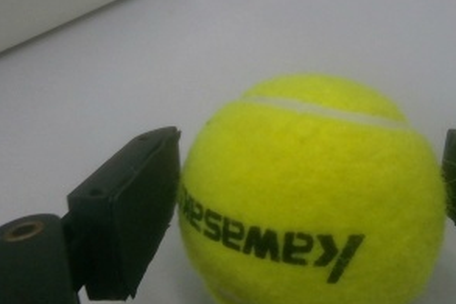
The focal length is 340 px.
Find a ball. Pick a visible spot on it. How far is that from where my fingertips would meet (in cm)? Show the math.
Where the fingertips would meet: at (304, 141), depth ≈ 11.2 cm
Ball: at (312, 198), depth ≈ 5.7 cm
Ahead = object depth - fingertip depth = 5.7 - 11.2 = -5.5 cm
Right of the fingertips ≈ -0.3 cm
Down from the fingertips ≈ 0.7 cm
Distance = √(ahead² + right² + down²) = √((-5.5)² + (-0.3)² + 0.7²) = 5.6 cm
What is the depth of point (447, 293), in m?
0.108
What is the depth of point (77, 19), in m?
0.213
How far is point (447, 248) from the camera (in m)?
0.116
